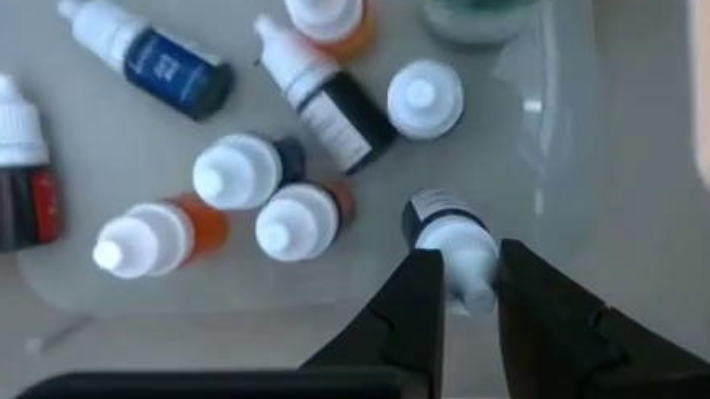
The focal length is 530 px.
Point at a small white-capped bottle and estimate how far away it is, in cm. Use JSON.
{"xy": [426, 94], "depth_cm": 11.4}
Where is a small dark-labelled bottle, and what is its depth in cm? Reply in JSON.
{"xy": [15, 203], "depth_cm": 14.3}
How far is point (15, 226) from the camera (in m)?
0.144
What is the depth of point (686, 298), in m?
0.157
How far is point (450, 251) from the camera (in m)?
0.100
